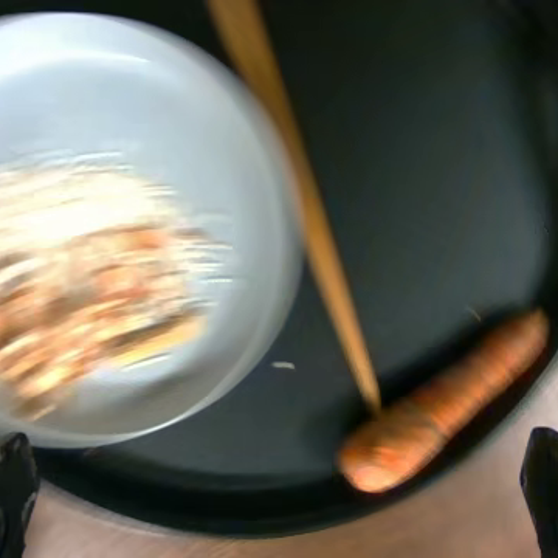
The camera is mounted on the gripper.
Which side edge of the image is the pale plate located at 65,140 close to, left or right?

Left.

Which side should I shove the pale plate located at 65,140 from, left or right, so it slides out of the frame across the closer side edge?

Right.

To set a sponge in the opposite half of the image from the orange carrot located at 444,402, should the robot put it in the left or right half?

Left.

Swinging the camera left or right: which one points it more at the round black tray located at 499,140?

Right.

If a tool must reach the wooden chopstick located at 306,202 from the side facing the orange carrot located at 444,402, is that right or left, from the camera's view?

Right.

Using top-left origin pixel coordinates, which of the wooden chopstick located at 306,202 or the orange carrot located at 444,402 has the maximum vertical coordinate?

The orange carrot.

